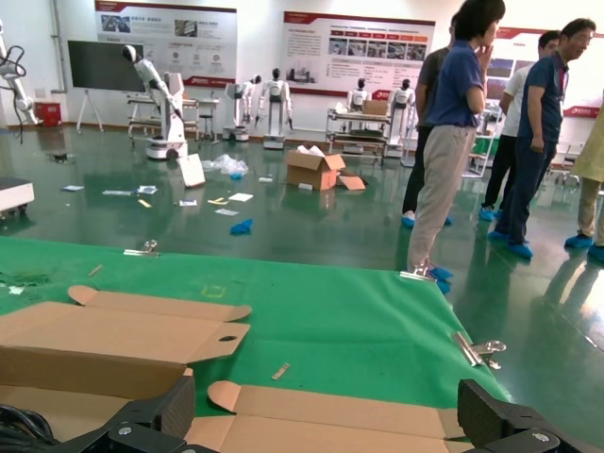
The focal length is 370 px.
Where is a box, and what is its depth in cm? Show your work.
Pixel: (307, 169)
Opposite edges: (287, 169), (337, 172)
Span in the image = sqrt((337 - 287)^2 + (172 - 169)^2) = 50 px
True span ≈ 60.8 cm
Depth = focal length * true span / span in the image = 370 * 60.8 / 50 = 449.9 cm
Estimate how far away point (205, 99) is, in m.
6.37
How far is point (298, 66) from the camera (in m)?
6.27
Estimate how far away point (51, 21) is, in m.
5.93
